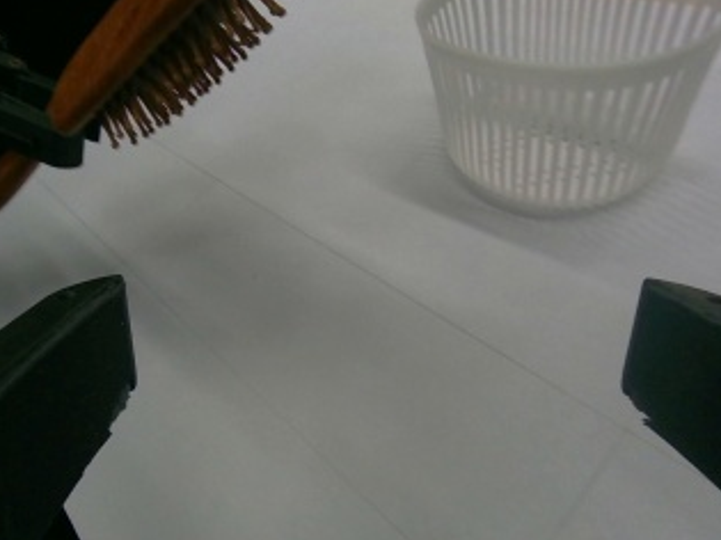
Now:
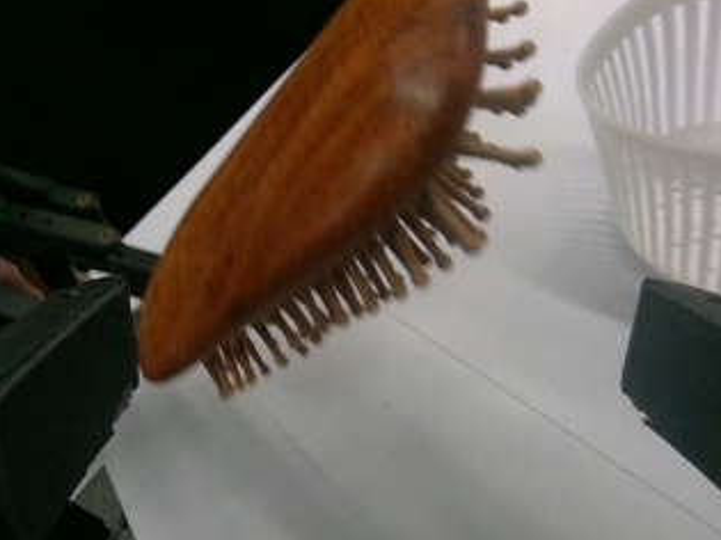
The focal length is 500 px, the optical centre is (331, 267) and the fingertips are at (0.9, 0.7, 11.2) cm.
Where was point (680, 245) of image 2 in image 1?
[492, 160]
